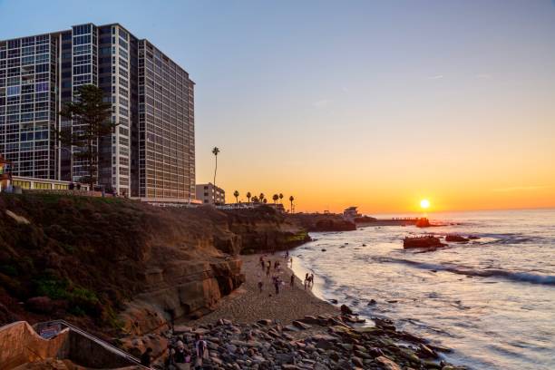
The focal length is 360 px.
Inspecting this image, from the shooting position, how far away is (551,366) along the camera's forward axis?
1988 centimetres

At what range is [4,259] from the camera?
60.8 feet

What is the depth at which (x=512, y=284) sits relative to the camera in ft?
139

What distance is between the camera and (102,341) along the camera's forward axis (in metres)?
13.8

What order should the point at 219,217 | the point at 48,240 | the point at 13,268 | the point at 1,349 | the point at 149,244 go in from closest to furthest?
1. the point at 1,349
2. the point at 13,268
3. the point at 48,240
4. the point at 149,244
5. the point at 219,217

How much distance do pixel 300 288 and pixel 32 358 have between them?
29.7m

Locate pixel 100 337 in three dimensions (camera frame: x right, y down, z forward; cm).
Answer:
(-744, 641, 1498)

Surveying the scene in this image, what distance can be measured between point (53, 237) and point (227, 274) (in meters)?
13.9

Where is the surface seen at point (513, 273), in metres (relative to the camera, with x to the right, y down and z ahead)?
(31.26, 11.70, 47.22)

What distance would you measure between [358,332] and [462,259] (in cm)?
4813

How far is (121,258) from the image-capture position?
23.5 metres

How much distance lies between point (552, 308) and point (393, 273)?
70.2 feet

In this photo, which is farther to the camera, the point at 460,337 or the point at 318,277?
the point at 318,277

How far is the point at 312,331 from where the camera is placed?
79.5 feet

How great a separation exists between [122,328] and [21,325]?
7457 mm

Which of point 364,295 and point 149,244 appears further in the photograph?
point 364,295

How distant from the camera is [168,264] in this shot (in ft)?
82.5

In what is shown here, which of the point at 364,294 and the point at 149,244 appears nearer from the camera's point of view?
the point at 149,244

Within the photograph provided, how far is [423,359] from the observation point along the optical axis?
20906 mm

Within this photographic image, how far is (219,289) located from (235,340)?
36.3ft

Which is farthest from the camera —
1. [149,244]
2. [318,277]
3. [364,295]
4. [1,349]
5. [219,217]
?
[219,217]

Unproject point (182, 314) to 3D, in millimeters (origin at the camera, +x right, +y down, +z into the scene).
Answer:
(-6354, 8664, 23922)

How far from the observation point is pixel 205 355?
1727 cm
